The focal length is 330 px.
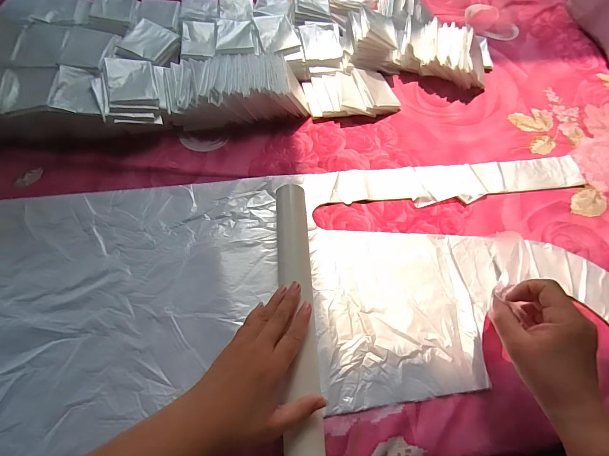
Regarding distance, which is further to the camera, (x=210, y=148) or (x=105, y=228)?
(x=210, y=148)

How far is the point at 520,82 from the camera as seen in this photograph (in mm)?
591

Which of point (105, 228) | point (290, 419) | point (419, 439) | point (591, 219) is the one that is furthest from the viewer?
point (591, 219)

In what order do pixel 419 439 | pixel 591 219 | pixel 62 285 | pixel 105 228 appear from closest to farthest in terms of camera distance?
pixel 419 439, pixel 62 285, pixel 105 228, pixel 591 219

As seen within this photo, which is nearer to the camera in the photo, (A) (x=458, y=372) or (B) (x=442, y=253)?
(A) (x=458, y=372)

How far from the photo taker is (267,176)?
1.531 ft

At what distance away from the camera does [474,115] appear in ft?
1.809

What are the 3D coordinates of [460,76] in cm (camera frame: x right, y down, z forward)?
(26.3, -25.7, 55.0)

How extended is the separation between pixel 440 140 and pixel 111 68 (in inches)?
20.01

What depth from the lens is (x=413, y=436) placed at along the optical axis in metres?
0.335

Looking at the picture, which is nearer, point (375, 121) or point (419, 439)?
point (419, 439)

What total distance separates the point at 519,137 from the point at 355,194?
30.0cm

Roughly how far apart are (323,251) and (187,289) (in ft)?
0.565

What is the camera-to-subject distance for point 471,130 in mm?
537

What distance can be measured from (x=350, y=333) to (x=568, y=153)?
46.2 cm

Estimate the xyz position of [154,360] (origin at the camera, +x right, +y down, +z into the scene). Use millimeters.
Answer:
(-163, 144, 354)

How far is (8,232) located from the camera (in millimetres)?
405

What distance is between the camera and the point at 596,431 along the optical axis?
25.0 centimetres

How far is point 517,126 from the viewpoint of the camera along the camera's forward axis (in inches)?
21.30

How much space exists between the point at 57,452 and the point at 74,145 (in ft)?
1.212

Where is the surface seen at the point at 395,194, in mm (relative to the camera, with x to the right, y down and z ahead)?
(130, -49, 468)

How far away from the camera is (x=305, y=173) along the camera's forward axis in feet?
1.577
